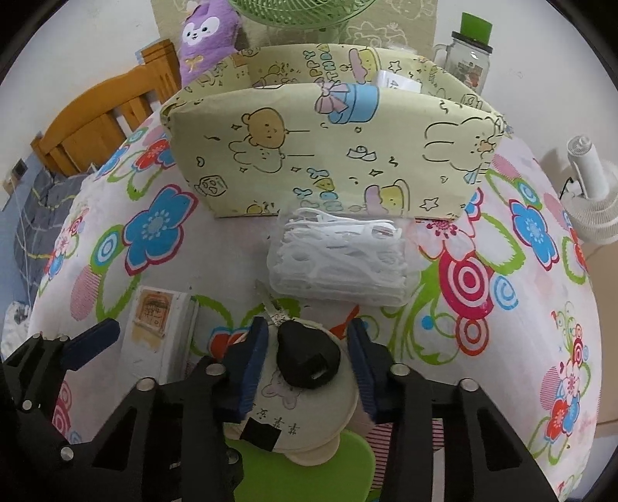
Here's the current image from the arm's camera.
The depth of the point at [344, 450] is 9.5 centimeters.
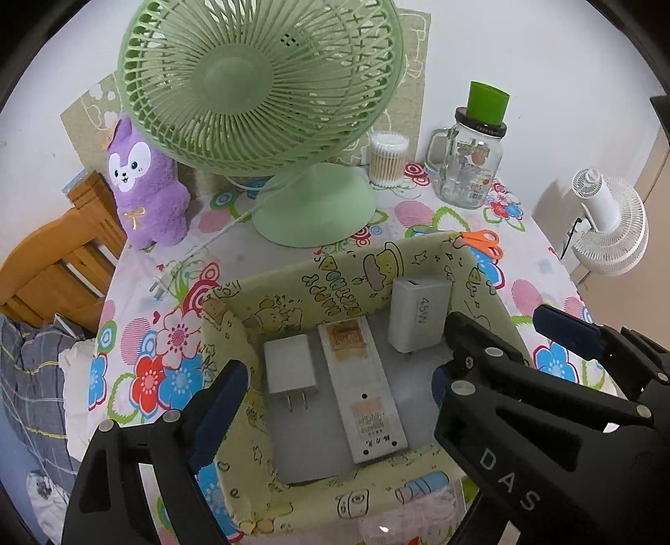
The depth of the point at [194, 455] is 5.9 centimeters.
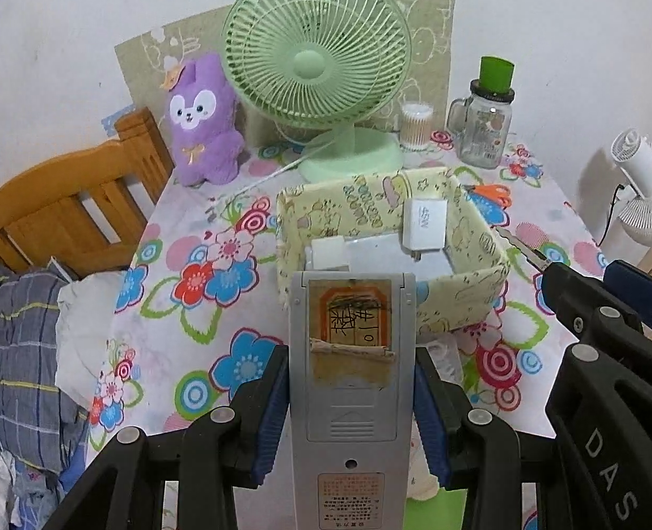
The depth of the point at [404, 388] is 10.0 centimeters.
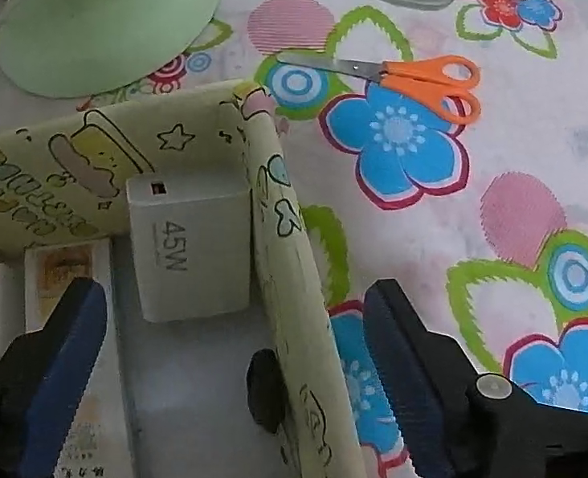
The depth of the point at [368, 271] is 23.9 centimeters.
